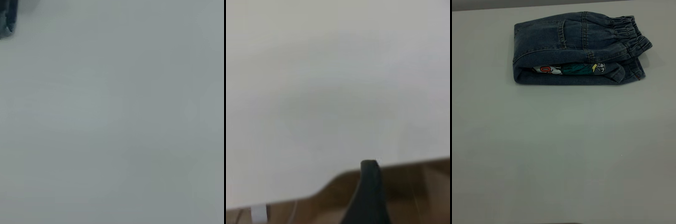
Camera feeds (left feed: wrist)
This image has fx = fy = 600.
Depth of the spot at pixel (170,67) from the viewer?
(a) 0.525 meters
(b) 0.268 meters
(a)
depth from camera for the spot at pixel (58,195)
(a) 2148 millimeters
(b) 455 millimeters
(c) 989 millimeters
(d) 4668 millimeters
(b)
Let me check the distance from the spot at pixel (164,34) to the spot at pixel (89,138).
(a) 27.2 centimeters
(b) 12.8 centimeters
(b)
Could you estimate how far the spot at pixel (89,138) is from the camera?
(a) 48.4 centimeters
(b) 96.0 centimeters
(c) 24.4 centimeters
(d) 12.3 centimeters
(a)
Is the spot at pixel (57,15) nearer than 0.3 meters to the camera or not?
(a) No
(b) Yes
(a)
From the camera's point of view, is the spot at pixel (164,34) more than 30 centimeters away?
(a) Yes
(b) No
(a)
